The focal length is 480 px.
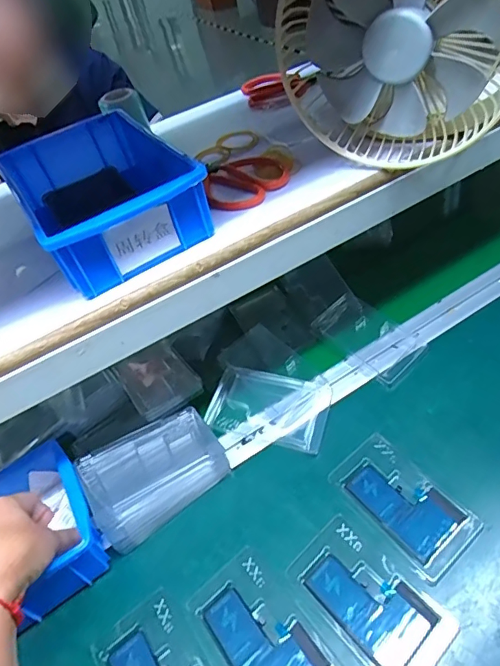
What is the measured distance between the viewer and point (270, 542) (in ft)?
1.499

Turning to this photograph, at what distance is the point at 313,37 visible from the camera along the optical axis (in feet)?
1.302

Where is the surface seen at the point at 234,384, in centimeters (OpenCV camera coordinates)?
(-1.7, 5.9, 56.0)

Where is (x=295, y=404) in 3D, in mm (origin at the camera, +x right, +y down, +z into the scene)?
(51, 80, 547)

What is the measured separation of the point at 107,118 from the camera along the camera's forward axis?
0.493 meters

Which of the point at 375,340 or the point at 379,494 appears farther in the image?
the point at 375,340

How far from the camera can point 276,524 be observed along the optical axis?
0.468 meters

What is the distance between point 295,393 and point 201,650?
250 mm

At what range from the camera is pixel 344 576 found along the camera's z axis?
424mm

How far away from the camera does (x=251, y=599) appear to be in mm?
428

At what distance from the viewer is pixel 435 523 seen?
0.436 metres

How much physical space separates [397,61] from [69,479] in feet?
1.550

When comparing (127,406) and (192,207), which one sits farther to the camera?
(127,406)

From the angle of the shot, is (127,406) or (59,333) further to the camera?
(127,406)

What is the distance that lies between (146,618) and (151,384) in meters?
0.234

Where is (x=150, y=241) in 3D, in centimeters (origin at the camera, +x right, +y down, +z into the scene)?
(-7.9, -7.4, 38.8)

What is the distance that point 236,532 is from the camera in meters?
0.473

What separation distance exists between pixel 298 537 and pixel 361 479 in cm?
8.0

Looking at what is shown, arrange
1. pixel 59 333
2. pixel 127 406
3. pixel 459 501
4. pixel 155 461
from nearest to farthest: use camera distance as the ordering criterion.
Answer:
1. pixel 59 333
2. pixel 459 501
3. pixel 155 461
4. pixel 127 406

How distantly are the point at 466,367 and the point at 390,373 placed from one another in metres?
0.087

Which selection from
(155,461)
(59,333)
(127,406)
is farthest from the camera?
(127,406)

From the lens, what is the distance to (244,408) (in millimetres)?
542

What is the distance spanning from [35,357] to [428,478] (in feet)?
1.191
